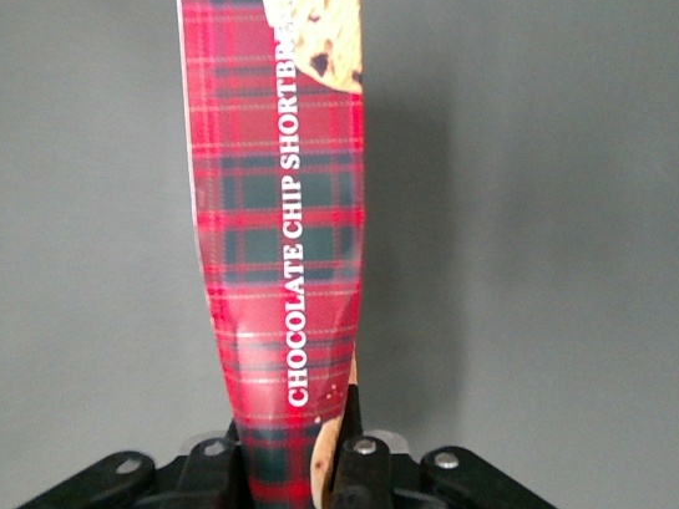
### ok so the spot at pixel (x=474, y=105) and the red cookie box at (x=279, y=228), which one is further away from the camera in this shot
The spot at pixel (x=474, y=105).

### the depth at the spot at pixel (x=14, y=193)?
29 cm.

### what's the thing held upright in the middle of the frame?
plaid shortbread cookie package

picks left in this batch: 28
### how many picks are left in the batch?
There are 28 picks left in the batch.

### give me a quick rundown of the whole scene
A black two-fingered gripper at the bottom of the view is holding a red and dark green tartan package labeled as chocolate chip shortbread. The background is a plain grey surface, with a soft shadow to the right of the package.

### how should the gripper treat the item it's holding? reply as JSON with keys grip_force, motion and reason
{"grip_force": "light", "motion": "slow and smooth", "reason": "packaging could crush and the cookies inside could break"}

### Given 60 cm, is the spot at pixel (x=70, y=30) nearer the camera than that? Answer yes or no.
Yes.

